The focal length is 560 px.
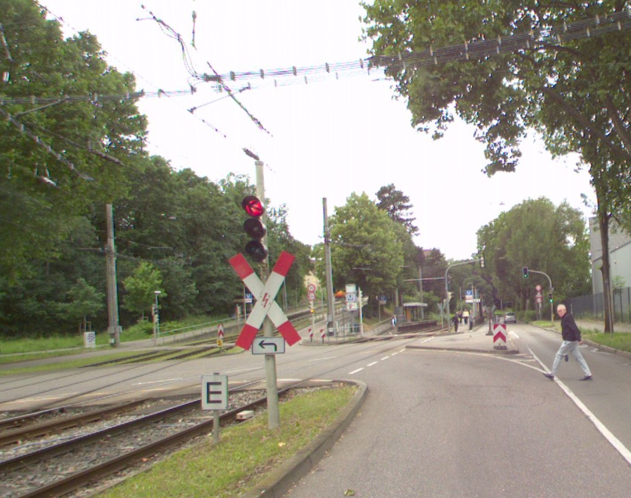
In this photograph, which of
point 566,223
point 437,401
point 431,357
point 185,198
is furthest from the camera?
point 185,198

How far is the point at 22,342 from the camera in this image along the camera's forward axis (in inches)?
2199

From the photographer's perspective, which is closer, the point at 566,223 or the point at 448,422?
the point at 448,422

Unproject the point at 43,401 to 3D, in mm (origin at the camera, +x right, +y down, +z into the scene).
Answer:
(-5941, 3598, 15271)

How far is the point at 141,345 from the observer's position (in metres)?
50.6

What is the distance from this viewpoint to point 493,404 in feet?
28.7

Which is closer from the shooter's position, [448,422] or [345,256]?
[448,422]

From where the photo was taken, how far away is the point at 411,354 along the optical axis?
2142 centimetres

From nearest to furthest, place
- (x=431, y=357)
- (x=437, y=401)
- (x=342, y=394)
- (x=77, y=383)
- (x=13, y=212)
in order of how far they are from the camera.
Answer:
(x=437, y=401) < (x=342, y=394) < (x=431, y=357) < (x=77, y=383) < (x=13, y=212)

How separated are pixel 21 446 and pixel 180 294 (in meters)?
56.5

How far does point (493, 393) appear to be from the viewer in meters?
10.0

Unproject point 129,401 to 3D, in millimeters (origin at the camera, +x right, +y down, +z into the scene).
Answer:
(-3766, 3335, 13714)

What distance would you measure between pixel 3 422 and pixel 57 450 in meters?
4.30

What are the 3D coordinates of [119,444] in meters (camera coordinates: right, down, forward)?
(-2.71, 2.88, 9.32)

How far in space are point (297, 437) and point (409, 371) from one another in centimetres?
852

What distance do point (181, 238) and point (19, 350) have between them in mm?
26545

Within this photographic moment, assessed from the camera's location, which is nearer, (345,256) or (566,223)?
(345,256)

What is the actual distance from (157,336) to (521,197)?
46536mm

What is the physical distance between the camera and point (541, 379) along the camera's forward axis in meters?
11.7

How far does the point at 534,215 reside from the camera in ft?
208

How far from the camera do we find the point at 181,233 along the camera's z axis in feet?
236

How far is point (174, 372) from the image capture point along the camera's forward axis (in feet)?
73.3

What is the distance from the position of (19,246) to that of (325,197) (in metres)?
20.5
